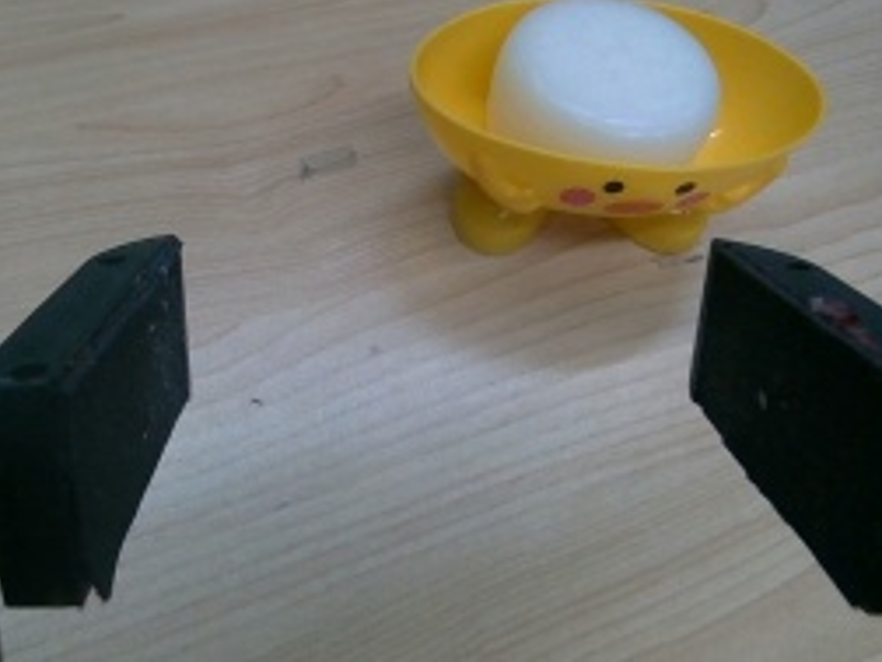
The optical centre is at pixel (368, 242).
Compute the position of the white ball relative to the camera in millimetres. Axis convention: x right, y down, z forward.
67, -47, 214
